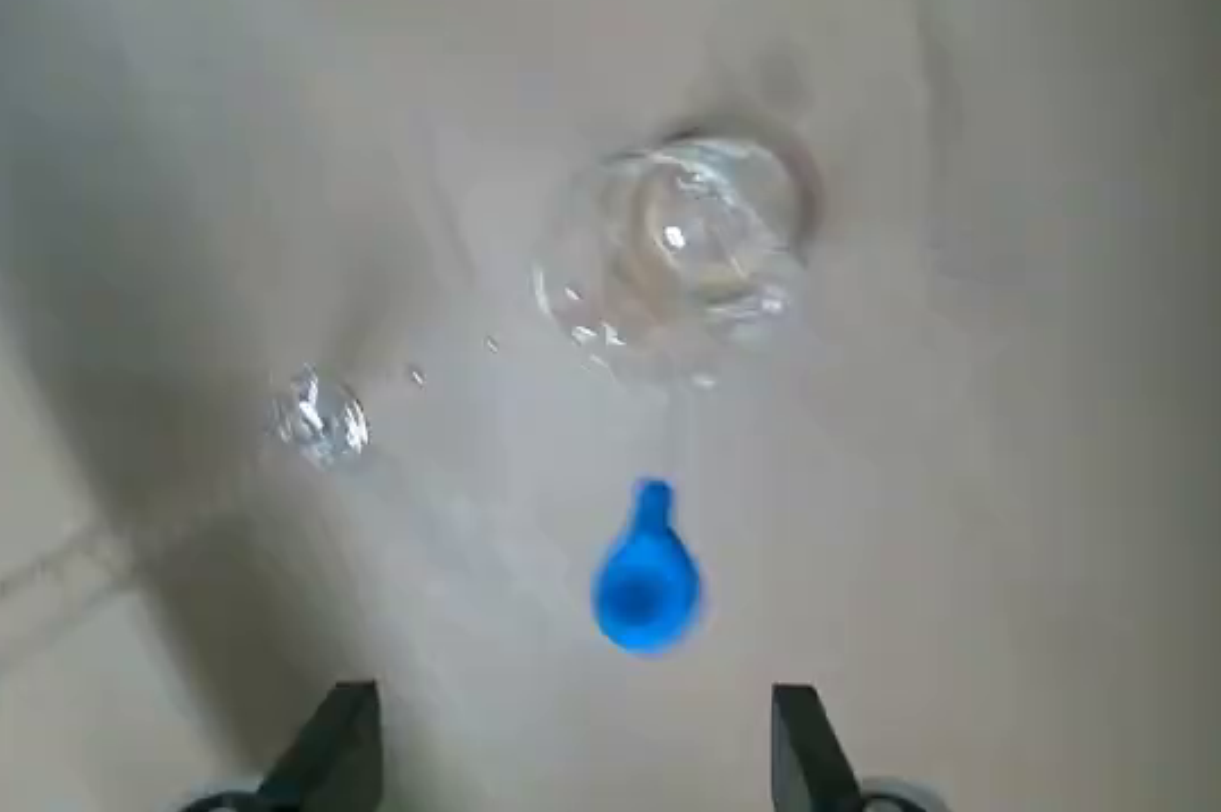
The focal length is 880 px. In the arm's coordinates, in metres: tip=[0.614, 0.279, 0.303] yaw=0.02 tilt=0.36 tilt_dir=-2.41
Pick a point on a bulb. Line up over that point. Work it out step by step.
Bulb: at (647, 581)
Going straight down, the gripper lands at: (780, 313)
Gap right in the picture ≈ -0.011 m
Gap up in the picture ≈ -0.026 m
Picture right, in the arm's axes = (cos(yaw), sin(yaw)) = (cos(0.02), sin(0.02)) = (1.000, 0.020)
Picture up, in the arm's axes = (-sin(yaw), cos(yaw)) = (-0.020, 1.000)
Move = gap right · picture right + gap up · picture up = -0.011 · (1.000, 0.020) + (-0.026) · (-0.020, 1.000) = (-0.010, -0.026) m
Target = tip + move = (0.614, 0.279) + (-0.010, -0.026) = (0.604, 0.253) m
Distance to move = √((-0.010)² + (-0.026)²) = 0.028 m
Already lined up (within 0.02 m)? 0.028 ≥ 0.02, so no
